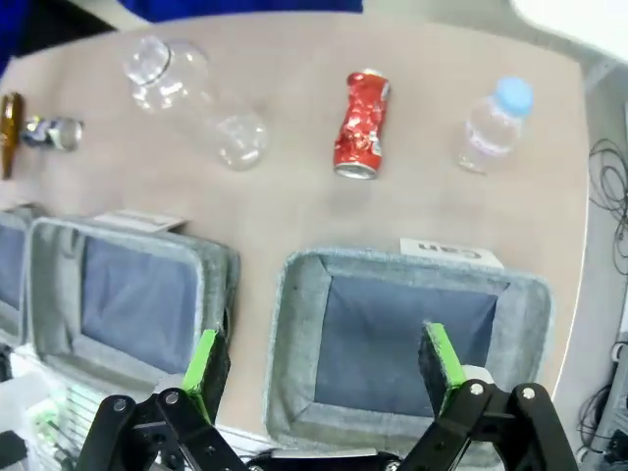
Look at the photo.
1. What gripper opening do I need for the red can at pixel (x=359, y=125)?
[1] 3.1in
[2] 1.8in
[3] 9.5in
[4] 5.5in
2
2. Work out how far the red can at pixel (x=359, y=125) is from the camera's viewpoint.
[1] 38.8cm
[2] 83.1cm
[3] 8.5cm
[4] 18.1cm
1
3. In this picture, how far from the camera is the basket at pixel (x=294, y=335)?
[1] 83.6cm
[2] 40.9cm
2
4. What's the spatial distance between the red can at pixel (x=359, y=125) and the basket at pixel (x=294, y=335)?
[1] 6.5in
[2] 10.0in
2
